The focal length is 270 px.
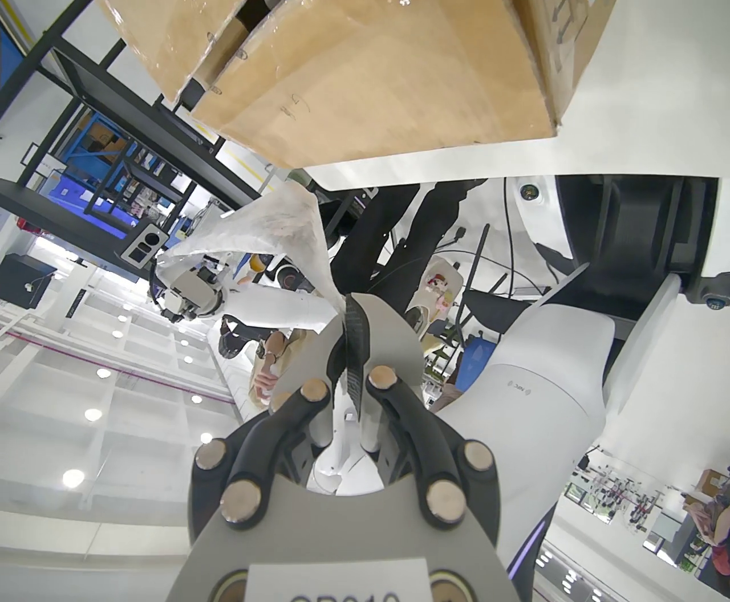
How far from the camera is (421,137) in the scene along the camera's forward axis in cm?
17.7

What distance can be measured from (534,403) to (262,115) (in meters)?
0.542

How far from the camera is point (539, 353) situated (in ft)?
1.632

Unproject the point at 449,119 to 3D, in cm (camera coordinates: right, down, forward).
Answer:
(5.0, -10.2, 15.0)

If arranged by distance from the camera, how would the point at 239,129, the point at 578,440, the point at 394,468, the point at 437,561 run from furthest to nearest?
1. the point at 578,440
2. the point at 239,129
3. the point at 394,468
4. the point at 437,561

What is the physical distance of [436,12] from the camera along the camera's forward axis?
92mm

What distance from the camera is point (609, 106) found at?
232 mm

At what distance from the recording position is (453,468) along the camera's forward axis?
0.060 m

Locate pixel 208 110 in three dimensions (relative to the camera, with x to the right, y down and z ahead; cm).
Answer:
(-14.6, -18.2, 25.0)

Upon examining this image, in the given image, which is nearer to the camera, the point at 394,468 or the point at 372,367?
the point at 394,468

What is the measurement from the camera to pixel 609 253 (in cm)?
69.3

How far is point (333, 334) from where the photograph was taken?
4.32 inches

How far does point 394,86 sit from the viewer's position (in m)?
0.140

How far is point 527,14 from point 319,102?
0.131m

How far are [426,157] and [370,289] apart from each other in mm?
560

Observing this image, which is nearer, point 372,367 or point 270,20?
point 372,367

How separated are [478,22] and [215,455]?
0.525 ft

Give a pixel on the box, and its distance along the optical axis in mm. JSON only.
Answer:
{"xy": [370, 74], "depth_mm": 138}
